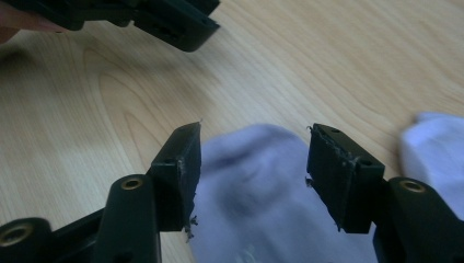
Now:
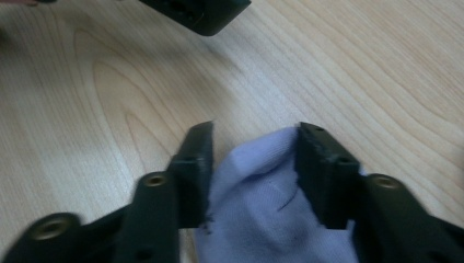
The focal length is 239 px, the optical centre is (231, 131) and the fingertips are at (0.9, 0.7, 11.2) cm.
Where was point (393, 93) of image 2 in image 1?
[337, 94]
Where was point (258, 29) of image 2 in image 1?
[232, 46]
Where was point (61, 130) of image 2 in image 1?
[73, 127]
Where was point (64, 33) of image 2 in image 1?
[75, 52]
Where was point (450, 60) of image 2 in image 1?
[382, 68]
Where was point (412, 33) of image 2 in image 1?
[353, 47]
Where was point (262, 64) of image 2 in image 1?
[234, 73]
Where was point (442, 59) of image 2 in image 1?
[376, 67]
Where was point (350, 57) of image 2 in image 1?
[304, 67]
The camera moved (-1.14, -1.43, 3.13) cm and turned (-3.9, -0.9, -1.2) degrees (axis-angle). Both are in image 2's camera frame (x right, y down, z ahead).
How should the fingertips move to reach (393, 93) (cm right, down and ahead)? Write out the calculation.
Match in image 1: (337, 94)
Lens distortion: small
Corrected for the turn = (337, 94) rotated by (3.9, 0.9, 1.2) degrees = (344, 79)
Disparity in x = 344 - 393 = -49 px
Pixels from centre = 344 - 231 = 113 px
Depth = (focal length * move right - pixels from centre * move ahead) / disparity = (239 * (-1.14) - 113 * 3.13) / (-49) = (-272.46 - 353.69) / (-49) = -626.15 / (-49) = 12.8 cm
Right of the camera = (x - centre x) * depth / focal length = (393 - 231) * 12.8 / 239 = 8.7 cm
Down from the camera = (y - centre y) * depth / focal length = (93 - 131) * 12.8 / 239 = -2.0 cm
From the fingertips = (right, down, depth) - fingertips = (8.7, -2.0, 12.8) - (0.9, 0.7, 11.2) = (7.8, -2.7, 1.6) cm
Between the fingers? no
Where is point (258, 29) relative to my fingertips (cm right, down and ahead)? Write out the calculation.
Match in image 1: (232, 46)
Lens distortion: small
Corrected for the turn = (232, 46) rotated by (3.9, 0.9, 1.2) degrees = (238, 27)
Disparity in x = 238 - 258 = -20 px
Pixels from centre = 238 - 231 = 7 px
Depth = (focal length * move right - pixels from centre * move ahead) / disparity = (239 * (-1.14) - 7 * 3.13) / (-20) = (-272.46 - 21.91) / (-20) = -294.37 / (-20) = 14.7 cm
Right of the camera = (x - centre x) * depth / focal length = (258 - 231) * 14.7 / 239 = 1.7 cm
Down from the camera = (y - centre y) * depth / focal length = (29 - 131) * 14.7 / 239 = -6.3 cm
From the fingertips = (right, down, depth) - fingertips = (1.7, -6.3, 14.7) - (0.9, 0.7, 11.2) = (0.8, -7.0, 3.5) cm
Between the fingers? no
